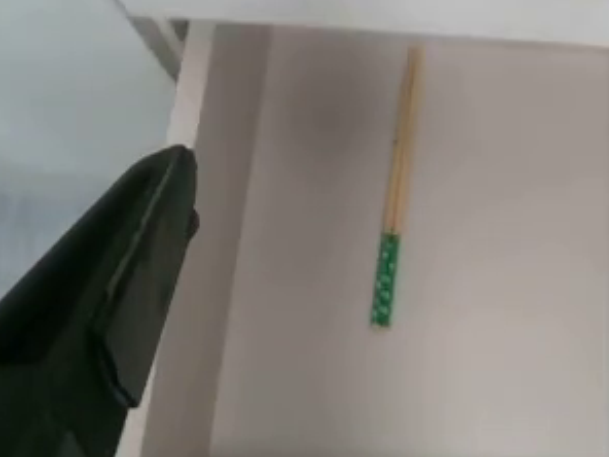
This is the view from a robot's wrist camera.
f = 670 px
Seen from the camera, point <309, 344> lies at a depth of 54.6 cm.
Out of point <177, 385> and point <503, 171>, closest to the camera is point <177, 385>.
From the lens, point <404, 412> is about 52.5 cm away.
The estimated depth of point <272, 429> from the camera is 53.6 cm.
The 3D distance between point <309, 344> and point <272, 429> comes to 6.9 cm.
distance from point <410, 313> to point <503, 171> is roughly 13.9 cm
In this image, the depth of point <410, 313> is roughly 53.8 cm.
